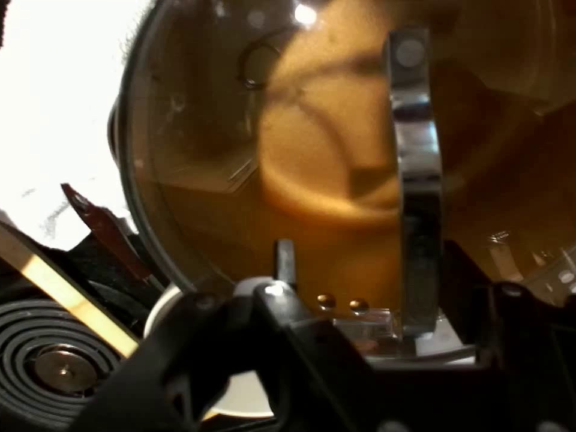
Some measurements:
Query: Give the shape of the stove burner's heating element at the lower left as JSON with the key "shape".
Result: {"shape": "spiral"}
Query: What's the depth to the surface at <27, 28> (cm)? Digits only.
Result: 22
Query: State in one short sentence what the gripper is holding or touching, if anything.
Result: The gripper is right by a clear lid with a metal handle, but whether it is touching it can't be made out.
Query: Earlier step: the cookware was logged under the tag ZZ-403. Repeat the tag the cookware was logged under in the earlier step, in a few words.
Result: Tag ZZ-403
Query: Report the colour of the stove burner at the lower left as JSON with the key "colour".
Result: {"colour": "black"}
Query: Estimate how far from the lens the metal strap handle at <416, 150> is. Measure in cm. Digits only.
Result: 13
